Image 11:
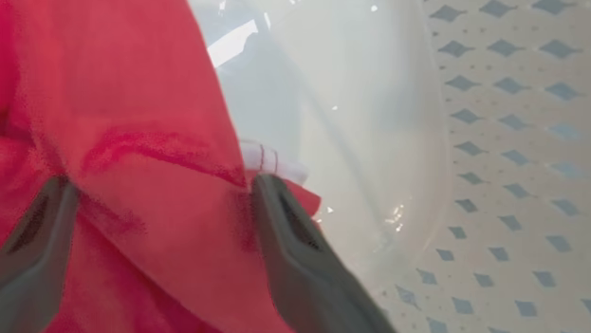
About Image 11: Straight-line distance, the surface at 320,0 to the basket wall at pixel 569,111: 8 cm.
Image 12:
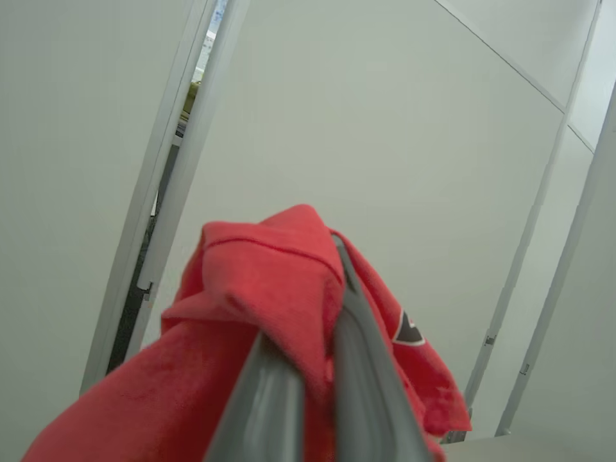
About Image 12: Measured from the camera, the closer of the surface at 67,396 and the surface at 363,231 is the surface at 67,396.
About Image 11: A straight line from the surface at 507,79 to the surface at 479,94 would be 1 cm long.
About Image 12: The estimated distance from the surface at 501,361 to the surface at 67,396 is 119 cm.
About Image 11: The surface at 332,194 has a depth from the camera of 19 cm.
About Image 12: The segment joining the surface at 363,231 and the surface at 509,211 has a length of 60 cm.
